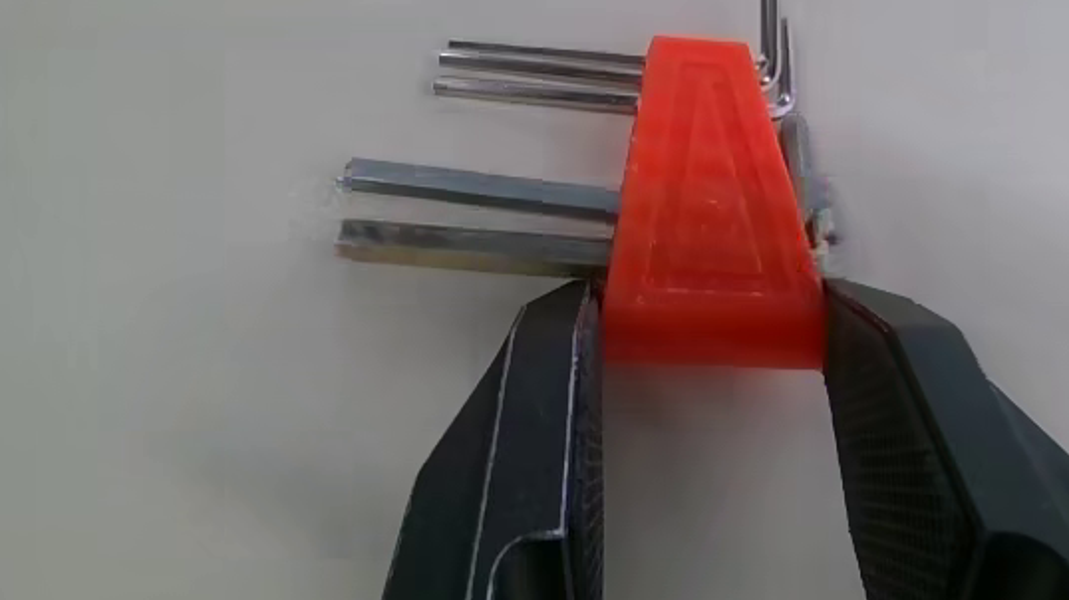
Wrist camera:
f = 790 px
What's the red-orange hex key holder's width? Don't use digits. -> Two centimetres.
